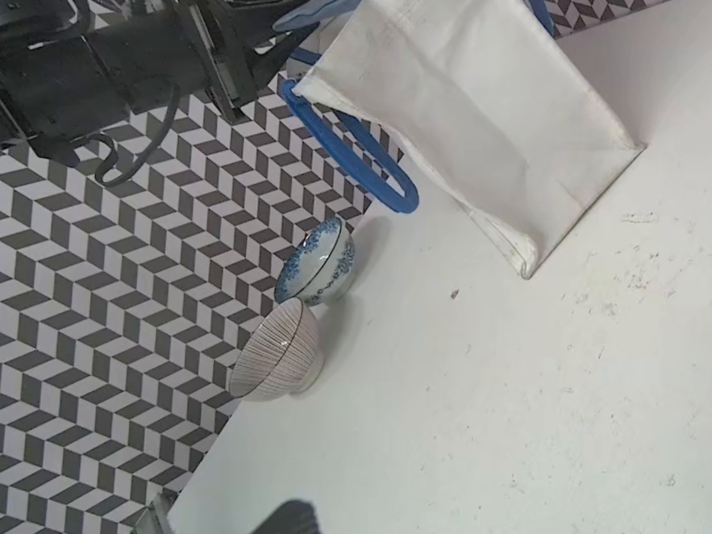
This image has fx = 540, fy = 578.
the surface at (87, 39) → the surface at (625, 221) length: 15 inches.
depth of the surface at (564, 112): 16 inches.
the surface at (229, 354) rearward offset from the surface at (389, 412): 13 inches.
